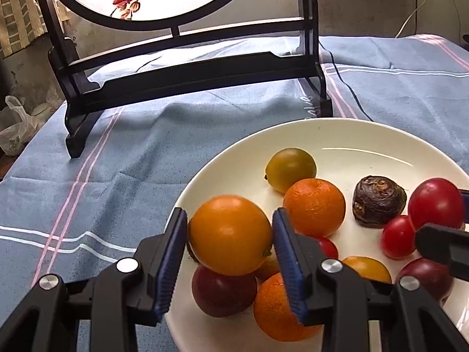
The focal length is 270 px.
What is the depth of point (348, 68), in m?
0.402
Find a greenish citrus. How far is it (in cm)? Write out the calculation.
Position in the image: (291, 169)
Edges: (267, 180), (311, 156)
Size in pixels = sqrt((311 - 267)^2 + (180 - 156)^2) = 50 px
True size ≈ 4.1 cm
Depth = focal length * true size / size in pixels = 270 * 4.1 / 50 = 22.1 cm
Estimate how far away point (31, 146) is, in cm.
34.9
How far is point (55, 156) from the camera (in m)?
0.326
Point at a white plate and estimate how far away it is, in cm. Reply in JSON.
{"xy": [354, 133], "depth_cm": 23.7}
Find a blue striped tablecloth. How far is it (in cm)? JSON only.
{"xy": [81, 194], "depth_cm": 25.9}
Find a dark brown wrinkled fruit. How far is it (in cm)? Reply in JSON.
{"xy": [379, 201], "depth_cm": 16.9}
